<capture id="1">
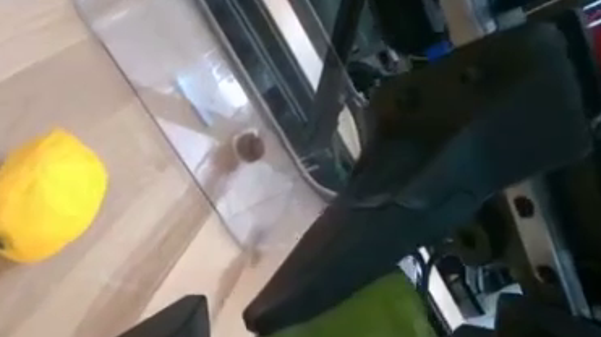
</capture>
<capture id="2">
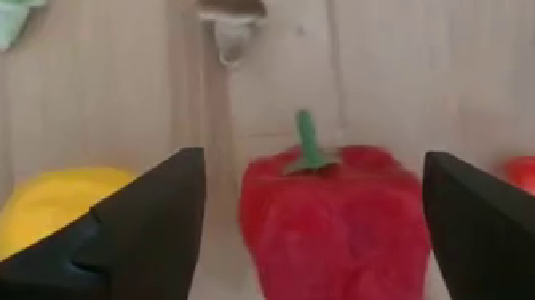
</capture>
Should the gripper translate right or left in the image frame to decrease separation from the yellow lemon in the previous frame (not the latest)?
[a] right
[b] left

b

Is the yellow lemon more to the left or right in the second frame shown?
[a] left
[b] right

a

